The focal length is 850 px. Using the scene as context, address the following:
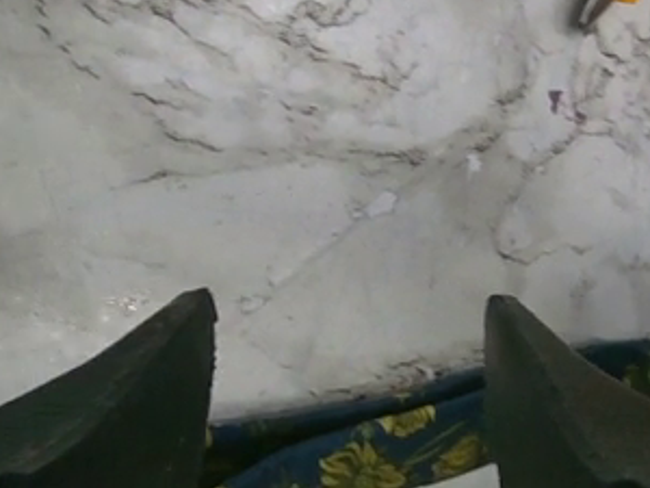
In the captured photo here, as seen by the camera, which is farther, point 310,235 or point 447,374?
point 447,374

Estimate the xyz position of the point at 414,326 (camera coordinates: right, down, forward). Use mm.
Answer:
(32, 28, 297)

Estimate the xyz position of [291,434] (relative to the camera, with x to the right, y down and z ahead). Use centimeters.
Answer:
(-1.0, 5.9, 26.7)

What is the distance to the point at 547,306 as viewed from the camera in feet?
1.099

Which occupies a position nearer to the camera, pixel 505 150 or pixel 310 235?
pixel 310 235

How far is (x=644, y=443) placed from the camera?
3.18 inches

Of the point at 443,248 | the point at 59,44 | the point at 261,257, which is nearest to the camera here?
the point at 59,44

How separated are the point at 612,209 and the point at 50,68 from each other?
232mm

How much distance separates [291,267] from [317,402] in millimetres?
48

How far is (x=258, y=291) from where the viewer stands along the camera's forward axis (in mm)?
257

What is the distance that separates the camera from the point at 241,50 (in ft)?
0.776

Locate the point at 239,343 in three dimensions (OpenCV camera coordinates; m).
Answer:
(-0.025, 0.029, 0.258)

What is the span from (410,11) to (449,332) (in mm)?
115

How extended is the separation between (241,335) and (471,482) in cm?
12.9

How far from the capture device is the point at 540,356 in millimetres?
109

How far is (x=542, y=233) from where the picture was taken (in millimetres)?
324

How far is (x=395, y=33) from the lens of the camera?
0.264 meters

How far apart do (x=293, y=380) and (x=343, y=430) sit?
22 mm

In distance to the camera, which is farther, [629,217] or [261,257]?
[629,217]

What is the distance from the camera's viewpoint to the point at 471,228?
0.302 meters

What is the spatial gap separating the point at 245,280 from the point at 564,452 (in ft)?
0.577

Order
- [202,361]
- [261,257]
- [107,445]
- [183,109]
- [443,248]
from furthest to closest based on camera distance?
[443,248] → [261,257] → [183,109] → [202,361] → [107,445]

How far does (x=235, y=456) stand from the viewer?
25.5cm
